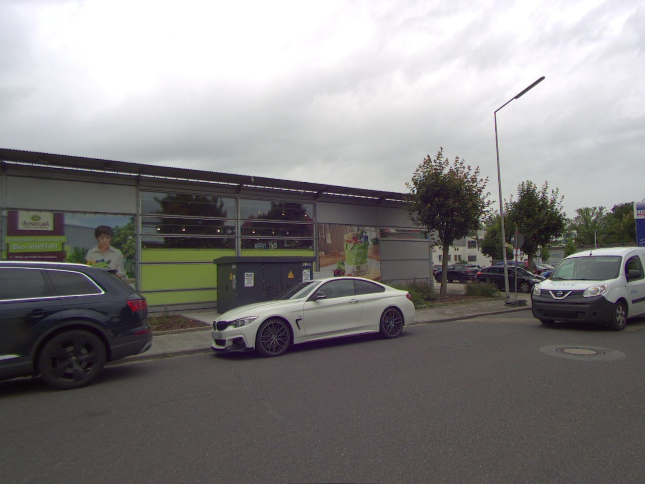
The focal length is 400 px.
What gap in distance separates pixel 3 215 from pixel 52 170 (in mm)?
1914

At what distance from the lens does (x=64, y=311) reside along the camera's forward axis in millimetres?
5461

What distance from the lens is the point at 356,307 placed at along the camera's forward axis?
26.8ft

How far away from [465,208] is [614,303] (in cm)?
957

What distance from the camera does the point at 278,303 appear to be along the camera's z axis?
7.38 m

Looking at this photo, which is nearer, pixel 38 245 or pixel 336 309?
pixel 336 309

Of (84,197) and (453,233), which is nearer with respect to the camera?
(84,197)

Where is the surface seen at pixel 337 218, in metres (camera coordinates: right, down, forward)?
(0.72, -1.11, 19.25)

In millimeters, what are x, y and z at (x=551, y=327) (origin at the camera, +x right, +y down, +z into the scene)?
(5030, 1794, 8503)

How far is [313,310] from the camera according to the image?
7.61 metres

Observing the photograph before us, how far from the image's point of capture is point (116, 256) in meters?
14.2

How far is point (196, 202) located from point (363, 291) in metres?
13.6

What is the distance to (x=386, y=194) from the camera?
20027 millimetres

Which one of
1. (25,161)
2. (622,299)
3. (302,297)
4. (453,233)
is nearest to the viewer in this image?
(302,297)

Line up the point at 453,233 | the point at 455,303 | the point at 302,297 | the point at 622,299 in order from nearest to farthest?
the point at 302,297 → the point at 622,299 → the point at 455,303 → the point at 453,233

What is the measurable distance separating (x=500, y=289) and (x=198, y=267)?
15627mm

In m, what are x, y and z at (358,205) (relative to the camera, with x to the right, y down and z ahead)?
(1.86, -1.79, 20.11)

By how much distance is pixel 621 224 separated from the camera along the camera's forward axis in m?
35.5

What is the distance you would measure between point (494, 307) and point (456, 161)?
751 centimetres

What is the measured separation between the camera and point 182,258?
1538cm

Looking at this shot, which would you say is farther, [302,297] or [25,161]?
[25,161]

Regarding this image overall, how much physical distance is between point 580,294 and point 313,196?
39.7ft

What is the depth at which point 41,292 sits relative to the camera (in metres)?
5.49
